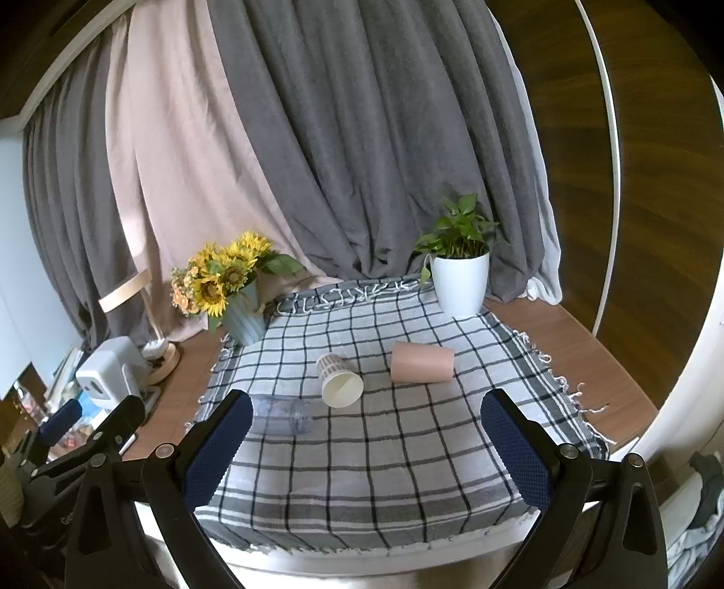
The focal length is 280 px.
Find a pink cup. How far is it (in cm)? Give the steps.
Pixel: (422, 363)
Edges: (390, 362), (454, 362)
Apparent span = 454 - 390 = 64 px
True span ≈ 10.9 cm
Depth = focal length * true span / apparent span = 280 * 10.9 / 64 = 47.7 cm
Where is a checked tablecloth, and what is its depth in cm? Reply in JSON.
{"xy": [407, 453], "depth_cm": 36.8}
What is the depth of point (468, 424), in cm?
38.9
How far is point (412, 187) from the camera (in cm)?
69.0
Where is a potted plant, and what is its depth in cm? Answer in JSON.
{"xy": [459, 281], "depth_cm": 57.9}
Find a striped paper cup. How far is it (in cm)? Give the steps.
Pixel: (340, 379)
Edges: (321, 383), (359, 376)
Apparent span = sqrt((359 - 321)^2 + (383 - 376)^2) = 39 px
True span ≈ 6.5 cm
Depth = focal length * true span / apparent span = 280 * 6.5 / 39 = 46.7 cm
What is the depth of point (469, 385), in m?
0.457
